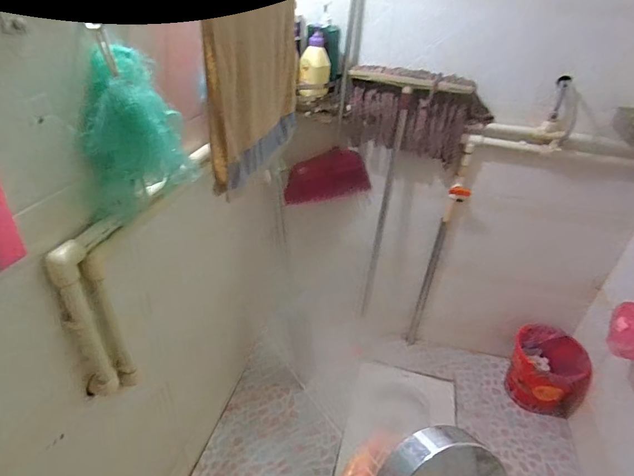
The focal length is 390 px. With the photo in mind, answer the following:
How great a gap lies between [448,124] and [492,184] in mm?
279

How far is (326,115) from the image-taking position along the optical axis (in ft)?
4.297

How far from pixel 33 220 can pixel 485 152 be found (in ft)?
4.002

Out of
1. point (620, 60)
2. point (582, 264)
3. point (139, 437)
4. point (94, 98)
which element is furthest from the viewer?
point (582, 264)

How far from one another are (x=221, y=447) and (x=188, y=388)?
353mm

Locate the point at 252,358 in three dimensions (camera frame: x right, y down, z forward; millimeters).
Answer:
(-229, 425, 1383)

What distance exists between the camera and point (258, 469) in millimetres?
1256

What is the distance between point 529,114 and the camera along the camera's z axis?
1201 millimetres

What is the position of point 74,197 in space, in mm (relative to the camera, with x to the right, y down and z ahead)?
(-351, -59, 568)

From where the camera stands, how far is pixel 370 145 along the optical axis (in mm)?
1334

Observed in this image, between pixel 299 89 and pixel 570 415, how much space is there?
1483mm

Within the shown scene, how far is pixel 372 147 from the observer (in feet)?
4.396

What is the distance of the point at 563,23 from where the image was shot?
1076mm

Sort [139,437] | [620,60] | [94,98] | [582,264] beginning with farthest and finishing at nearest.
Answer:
[582,264], [620,60], [139,437], [94,98]

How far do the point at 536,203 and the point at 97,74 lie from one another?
1.332 metres

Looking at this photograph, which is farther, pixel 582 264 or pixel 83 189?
pixel 582 264

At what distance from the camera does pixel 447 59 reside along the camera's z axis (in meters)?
1.217

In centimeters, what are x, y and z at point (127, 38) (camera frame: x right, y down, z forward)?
(-32.1, -33.8, 66.5)

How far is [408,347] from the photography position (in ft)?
5.689

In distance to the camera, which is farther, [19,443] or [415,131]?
[415,131]

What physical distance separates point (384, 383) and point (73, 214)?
1306 mm

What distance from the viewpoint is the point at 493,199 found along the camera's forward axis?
1365 mm
